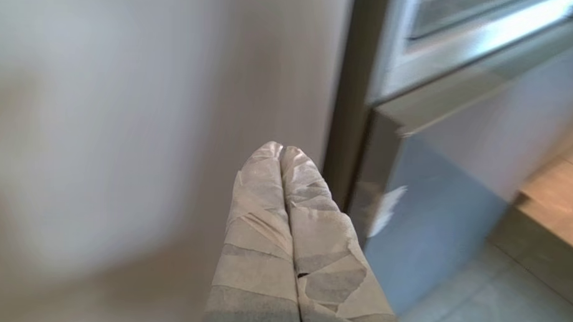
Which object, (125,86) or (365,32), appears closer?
(125,86)

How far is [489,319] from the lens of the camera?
3.908 feet

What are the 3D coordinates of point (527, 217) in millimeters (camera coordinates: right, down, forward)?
(815, 196, 1474)

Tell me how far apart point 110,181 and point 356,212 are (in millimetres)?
377

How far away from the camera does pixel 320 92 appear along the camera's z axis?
0.48m

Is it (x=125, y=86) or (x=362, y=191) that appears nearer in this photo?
(x=125, y=86)

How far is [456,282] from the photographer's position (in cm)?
126.6

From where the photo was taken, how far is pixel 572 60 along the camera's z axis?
28.09 inches

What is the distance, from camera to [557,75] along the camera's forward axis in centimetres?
70.7

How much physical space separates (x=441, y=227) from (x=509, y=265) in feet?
2.14

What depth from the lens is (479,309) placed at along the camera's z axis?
121.0 centimetres

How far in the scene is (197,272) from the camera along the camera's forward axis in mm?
533

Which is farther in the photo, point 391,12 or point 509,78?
point 509,78

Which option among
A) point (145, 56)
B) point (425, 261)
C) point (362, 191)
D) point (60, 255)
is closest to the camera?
point (145, 56)

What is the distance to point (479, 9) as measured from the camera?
2.025 feet

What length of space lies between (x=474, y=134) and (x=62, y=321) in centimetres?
59.9

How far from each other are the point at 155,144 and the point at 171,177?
0.05 m

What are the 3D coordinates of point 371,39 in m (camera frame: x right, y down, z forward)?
(0.091, -0.132, 0.466)

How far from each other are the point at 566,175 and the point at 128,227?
1.72m

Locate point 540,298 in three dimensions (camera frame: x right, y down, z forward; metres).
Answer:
(0.737, 0.406, 1.256)

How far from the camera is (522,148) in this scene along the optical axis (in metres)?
0.86

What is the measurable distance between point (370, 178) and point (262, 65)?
247 mm

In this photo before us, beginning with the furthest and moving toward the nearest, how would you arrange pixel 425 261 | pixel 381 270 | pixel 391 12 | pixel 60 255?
pixel 425 261, pixel 381 270, pixel 391 12, pixel 60 255
